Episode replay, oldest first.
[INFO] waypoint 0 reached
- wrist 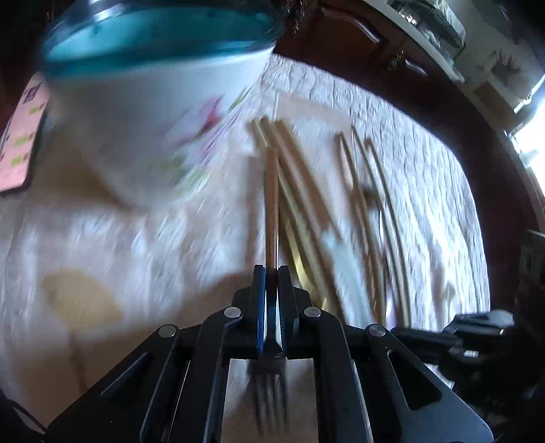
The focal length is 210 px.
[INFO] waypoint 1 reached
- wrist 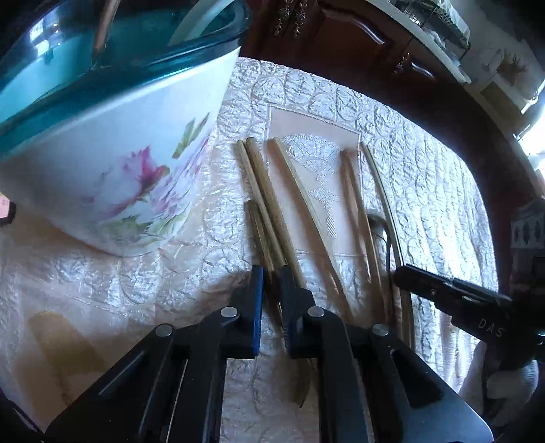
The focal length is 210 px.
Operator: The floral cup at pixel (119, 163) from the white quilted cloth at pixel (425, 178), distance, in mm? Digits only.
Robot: 327
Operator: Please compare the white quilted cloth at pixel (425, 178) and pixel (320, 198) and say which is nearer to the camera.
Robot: pixel (320, 198)
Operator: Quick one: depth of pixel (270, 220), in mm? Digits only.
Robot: 146
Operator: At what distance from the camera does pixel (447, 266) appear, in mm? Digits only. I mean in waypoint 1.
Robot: 191
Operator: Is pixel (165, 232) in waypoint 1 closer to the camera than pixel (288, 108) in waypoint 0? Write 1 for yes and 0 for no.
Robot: 1
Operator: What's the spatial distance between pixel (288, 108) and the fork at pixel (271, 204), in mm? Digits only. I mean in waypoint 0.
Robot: 117
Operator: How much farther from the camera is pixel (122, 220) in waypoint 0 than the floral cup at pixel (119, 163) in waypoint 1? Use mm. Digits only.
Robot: 79
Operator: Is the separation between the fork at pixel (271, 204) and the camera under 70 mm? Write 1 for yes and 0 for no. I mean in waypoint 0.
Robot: 0
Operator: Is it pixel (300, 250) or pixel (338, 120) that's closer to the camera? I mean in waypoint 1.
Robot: pixel (300, 250)
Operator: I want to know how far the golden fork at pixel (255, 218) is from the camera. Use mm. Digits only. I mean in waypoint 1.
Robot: 145
